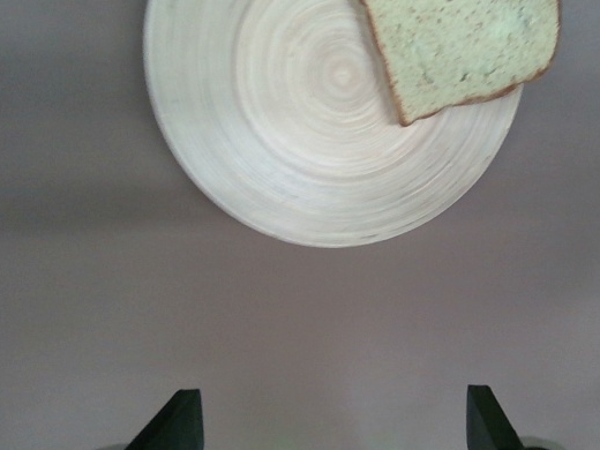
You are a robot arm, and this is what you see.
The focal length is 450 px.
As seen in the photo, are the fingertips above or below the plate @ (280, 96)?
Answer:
The fingertips appear below the plate @ (280, 96) in the photo.
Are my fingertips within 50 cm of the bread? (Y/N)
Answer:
Y
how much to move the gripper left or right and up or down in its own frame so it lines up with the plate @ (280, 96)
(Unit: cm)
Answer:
Move 6 cm to the left and 15 cm up.
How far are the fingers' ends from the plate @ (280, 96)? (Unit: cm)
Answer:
Distance is 28 cm.
